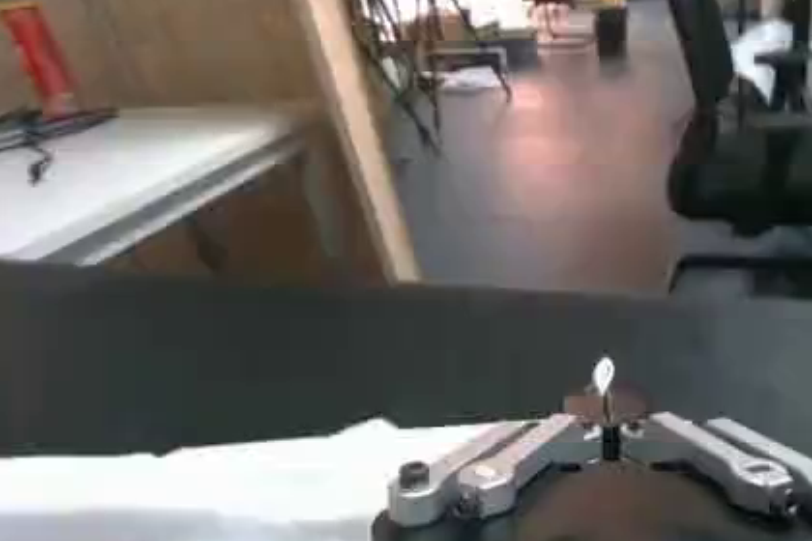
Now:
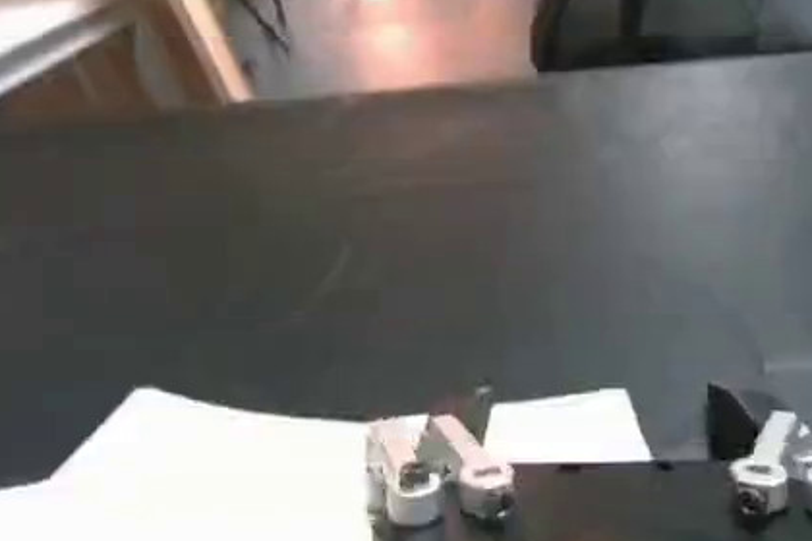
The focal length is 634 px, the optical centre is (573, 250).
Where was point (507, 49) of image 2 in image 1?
[644, 169]
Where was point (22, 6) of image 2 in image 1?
[220, 134]
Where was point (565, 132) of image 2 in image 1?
[714, 397]
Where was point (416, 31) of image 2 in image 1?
[559, 146]
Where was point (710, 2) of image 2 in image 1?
out of view
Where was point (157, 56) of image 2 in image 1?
[320, 178]
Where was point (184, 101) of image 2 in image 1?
[336, 218]
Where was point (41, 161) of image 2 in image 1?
[187, 331]
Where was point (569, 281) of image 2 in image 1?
out of view
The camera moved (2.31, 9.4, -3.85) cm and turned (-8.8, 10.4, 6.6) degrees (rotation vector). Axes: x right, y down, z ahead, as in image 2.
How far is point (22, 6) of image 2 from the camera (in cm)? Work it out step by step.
Same point in image 1: (220, 134)
Lens distortion: too large to triangulate
Depth: about 87.8 cm
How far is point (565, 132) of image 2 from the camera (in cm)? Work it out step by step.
Same point in image 1: (714, 397)
Lens distortion: small
Without the rotation = (714, 397) rotated by (8.8, -10.4, -6.6) degrees = (605, 285)
Disparity in y = 285 - 132 = 153 px
Pixels from centre = 285 - 250 = 35 px
Depth = (focal length * move down - pixels from centre * move ahead) / disparity = (634 * 9.4 - 35 * (-3.85)) / 153 = (5959.6 - (-134.75)) / 153 = 6094.35 / 153 = 39.8 cm
